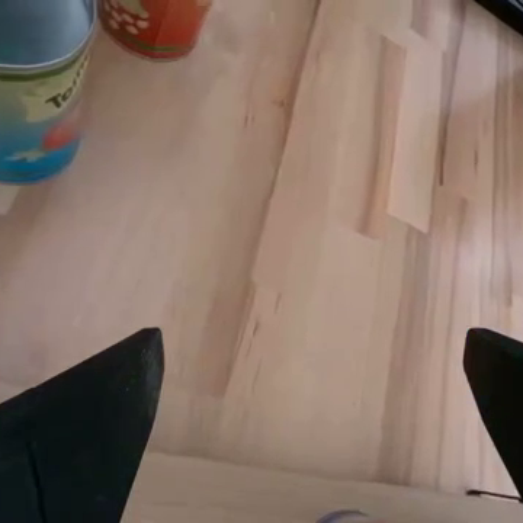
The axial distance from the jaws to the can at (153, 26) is twenty-two centimetres.
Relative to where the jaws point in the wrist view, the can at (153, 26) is nine centimetres up.
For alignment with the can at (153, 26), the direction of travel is left.
